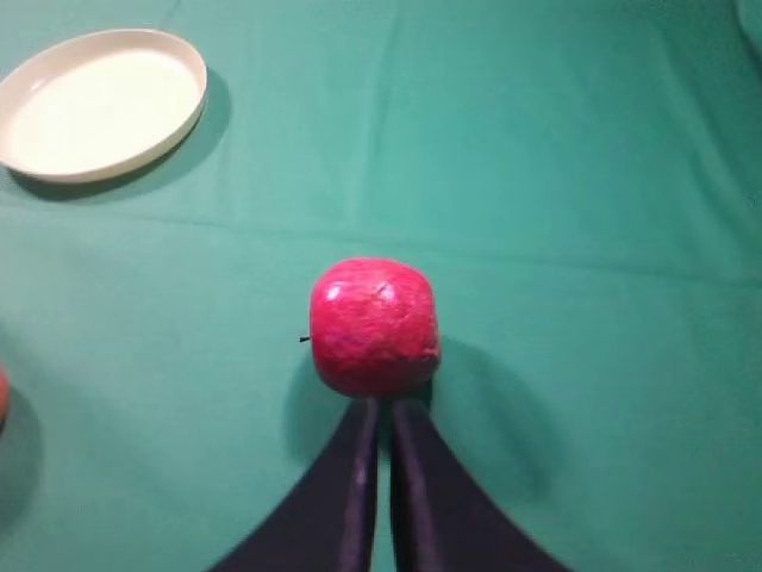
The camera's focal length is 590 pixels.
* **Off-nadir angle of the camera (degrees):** 33 degrees
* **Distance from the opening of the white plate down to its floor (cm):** 1.6 cm
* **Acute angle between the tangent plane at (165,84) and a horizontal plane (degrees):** 3 degrees
